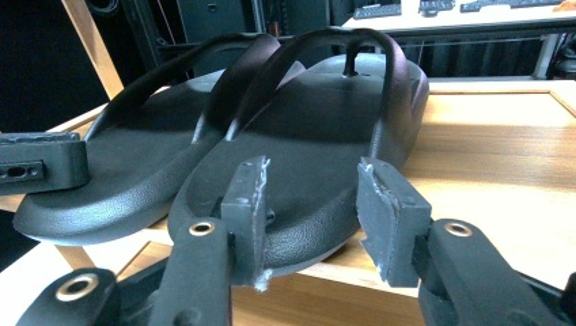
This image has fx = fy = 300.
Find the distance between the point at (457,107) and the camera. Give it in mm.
Maybe 237 mm.
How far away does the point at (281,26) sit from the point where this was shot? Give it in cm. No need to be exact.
About 186 cm.
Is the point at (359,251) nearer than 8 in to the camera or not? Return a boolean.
true
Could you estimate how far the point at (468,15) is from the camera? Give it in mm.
I'd estimate 1112 mm.
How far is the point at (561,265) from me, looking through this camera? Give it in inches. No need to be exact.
Its depth is about 4 in.
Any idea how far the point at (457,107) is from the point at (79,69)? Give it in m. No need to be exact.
Just about 1.29 m.
